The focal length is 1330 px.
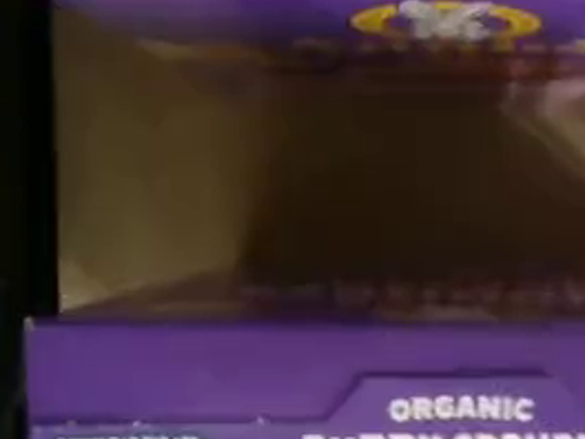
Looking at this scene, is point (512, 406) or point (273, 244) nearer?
point (512, 406)

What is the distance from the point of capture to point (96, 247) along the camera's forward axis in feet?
1.38

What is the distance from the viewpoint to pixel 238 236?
41.5 cm

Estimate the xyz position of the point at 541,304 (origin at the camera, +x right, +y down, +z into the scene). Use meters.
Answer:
(0.045, 0.016, 0.240)

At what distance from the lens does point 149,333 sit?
0.21 metres

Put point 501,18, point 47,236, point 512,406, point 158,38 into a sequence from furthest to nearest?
point 47,236 → point 158,38 → point 501,18 → point 512,406

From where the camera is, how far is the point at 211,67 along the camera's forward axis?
30.9 cm

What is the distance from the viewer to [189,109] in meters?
0.42

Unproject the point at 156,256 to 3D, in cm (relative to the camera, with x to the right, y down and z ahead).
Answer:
(-4.2, 1.1, 41.8)

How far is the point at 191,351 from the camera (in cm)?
20.9

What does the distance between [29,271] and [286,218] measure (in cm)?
8.0

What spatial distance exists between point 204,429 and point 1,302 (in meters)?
0.17

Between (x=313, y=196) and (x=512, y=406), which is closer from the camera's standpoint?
(x=512, y=406)

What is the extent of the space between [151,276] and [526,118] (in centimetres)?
12.5

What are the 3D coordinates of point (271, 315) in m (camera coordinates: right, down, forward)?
(-0.003, 0.016, 0.224)

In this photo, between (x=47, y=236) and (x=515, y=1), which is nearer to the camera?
(x=515, y=1)

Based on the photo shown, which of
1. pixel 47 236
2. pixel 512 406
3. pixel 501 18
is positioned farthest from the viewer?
pixel 47 236

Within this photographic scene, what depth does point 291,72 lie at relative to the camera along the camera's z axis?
1.019 feet

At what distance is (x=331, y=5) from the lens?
229 millimetres

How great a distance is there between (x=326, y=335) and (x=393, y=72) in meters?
0.11

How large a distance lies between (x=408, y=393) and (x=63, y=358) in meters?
0.05

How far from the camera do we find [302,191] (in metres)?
0.41
